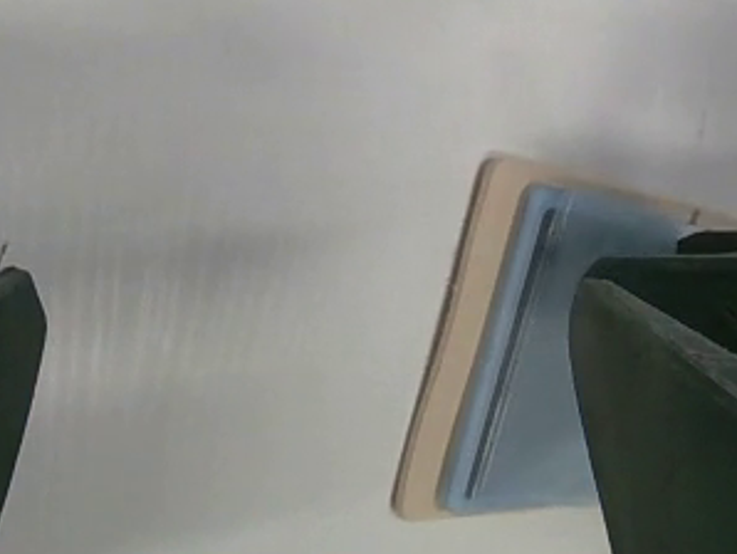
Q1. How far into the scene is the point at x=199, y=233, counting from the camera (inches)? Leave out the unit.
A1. 8.5

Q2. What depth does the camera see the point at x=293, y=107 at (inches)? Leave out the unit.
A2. 8.7

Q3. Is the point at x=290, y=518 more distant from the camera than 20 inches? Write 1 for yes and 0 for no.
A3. 0

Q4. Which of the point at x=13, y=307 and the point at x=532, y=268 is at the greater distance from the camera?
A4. point at x=532, y=268

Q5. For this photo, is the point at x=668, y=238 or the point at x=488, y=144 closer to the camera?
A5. point at x=488, y=144

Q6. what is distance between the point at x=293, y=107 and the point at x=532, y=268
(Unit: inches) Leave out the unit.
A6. 3.7

